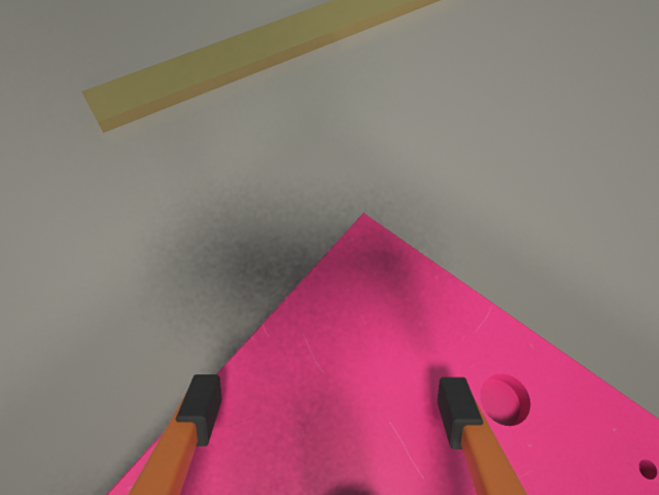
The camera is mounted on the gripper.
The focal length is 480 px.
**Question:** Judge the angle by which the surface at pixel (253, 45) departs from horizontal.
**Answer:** 0 deg

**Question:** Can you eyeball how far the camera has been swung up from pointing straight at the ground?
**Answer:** 27 deg

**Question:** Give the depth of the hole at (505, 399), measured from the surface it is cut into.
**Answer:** 0.006 m

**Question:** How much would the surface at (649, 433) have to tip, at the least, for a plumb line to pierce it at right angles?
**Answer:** 0 deg

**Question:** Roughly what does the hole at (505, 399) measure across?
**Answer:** 0.012 m

